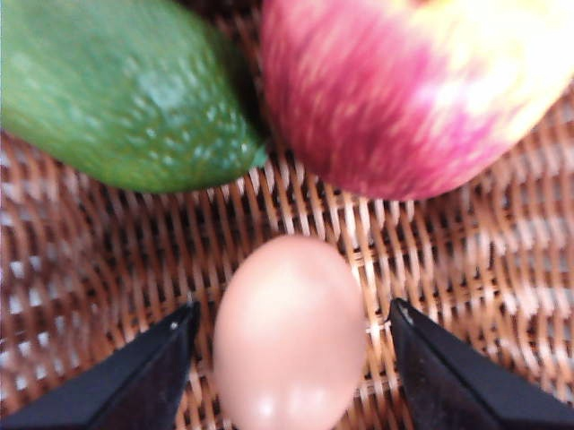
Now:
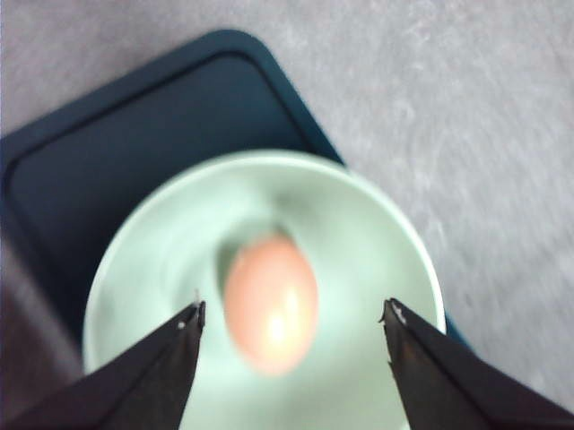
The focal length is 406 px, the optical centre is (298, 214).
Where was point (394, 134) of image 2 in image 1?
out of view
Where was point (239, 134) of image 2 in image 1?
out of view
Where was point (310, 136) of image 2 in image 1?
out of view
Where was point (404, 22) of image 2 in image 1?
out of view
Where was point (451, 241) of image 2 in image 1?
out of view
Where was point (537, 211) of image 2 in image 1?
out of view
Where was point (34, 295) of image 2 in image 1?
out of view
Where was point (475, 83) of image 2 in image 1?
out of view
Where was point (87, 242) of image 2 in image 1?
out of view
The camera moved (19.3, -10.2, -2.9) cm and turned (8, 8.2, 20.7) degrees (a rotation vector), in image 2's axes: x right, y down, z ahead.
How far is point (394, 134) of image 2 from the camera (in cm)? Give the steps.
Same point in image 1: out of view, so can't triangulate
Estimated depth ≈ 24.5 cm
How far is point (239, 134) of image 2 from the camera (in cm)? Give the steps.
Same point in image 1: out of view, so can't triangulate
Estimated depth ≈ 22.9 cm
